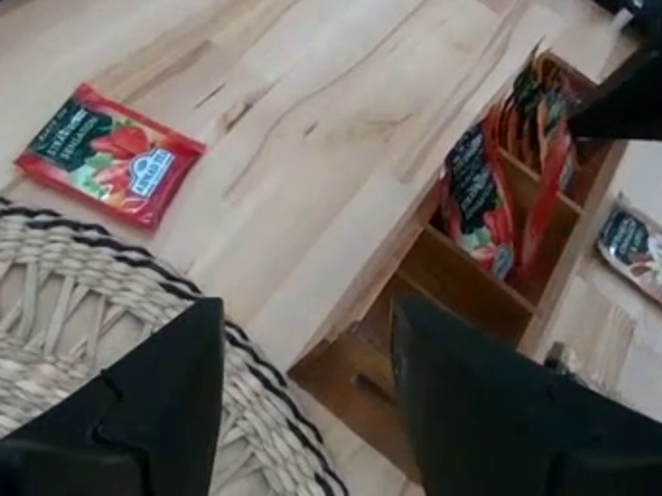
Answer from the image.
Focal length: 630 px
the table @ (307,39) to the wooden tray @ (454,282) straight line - 19 centimetres
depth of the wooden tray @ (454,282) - 31 centimetres
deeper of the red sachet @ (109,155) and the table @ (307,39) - the table
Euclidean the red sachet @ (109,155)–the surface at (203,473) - 25 centimetres
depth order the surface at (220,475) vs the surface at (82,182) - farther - the surface at (82,182)
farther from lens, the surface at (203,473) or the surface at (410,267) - the surface at (410,267)
